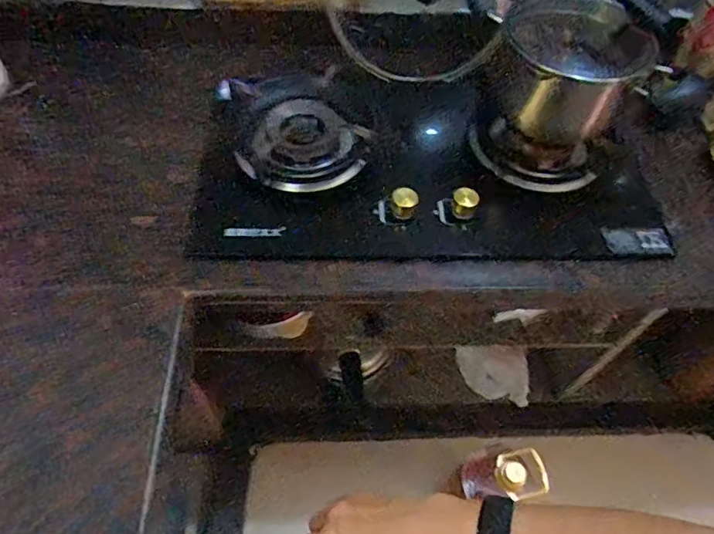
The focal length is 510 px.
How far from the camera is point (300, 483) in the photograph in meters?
1.275

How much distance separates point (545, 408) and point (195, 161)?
1.089m

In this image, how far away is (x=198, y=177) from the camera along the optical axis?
79.7 cm

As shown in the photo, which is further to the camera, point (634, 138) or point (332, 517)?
point (634, 138)

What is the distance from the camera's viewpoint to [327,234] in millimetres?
771

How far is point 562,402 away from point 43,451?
1200mm

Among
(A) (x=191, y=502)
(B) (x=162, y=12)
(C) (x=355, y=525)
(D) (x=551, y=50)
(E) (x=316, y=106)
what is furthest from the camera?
(A) (x=191, y=502)

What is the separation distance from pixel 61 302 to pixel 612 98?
81.4 cm

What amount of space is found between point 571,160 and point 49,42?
93.2cm

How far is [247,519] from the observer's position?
1.212 metres

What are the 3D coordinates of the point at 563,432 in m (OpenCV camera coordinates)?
(0.574, 0.460, 1.426)

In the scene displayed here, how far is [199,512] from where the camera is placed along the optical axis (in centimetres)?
117.0

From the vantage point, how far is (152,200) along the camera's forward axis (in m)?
0.783

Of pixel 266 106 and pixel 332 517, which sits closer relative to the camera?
pixel 332 517

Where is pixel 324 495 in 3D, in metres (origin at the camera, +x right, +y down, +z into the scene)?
(-0.082, 0.571, 1.280)

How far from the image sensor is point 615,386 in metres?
1.399

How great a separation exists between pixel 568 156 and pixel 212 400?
0.940 metres

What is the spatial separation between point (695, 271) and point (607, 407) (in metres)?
0.615

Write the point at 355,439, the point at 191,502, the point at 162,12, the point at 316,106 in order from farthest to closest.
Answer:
1. the point at 355,439
2. the point at 191,502
3. the point at 162,12
4. the point at 316,106

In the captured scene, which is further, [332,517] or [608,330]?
[608,330]

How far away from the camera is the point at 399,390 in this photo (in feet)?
4.525

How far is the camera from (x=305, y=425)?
1.291m

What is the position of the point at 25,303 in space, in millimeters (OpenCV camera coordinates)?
(-447, 49, 692)
